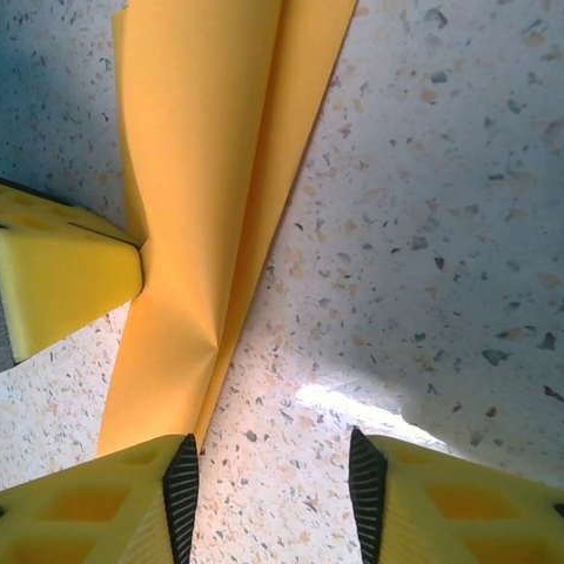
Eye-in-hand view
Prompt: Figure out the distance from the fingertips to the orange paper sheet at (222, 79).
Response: Approximately 8.0 cm

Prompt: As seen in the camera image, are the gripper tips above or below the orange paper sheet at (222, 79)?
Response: Below

